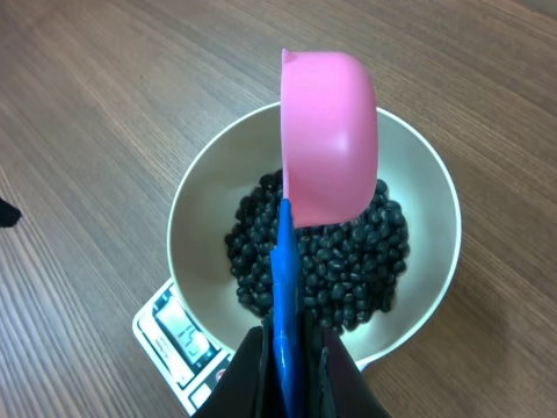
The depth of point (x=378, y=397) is 260 mm.
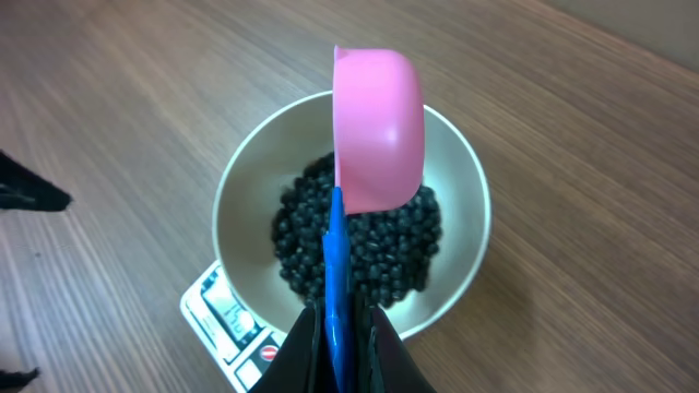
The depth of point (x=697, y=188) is 282 mm.
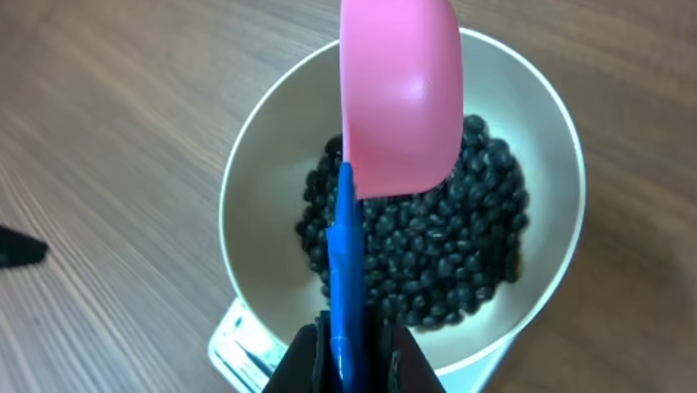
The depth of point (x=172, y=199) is 387 mm.
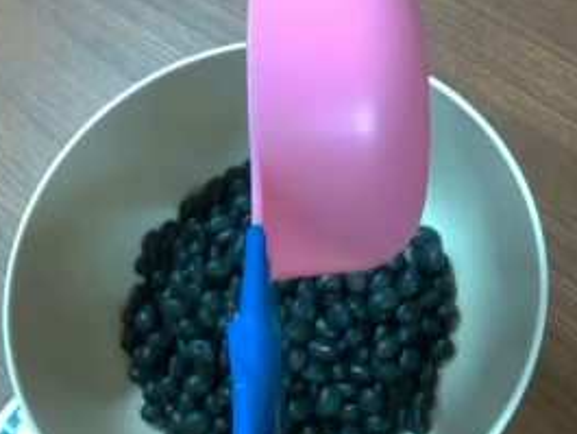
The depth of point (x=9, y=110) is 389 mm.
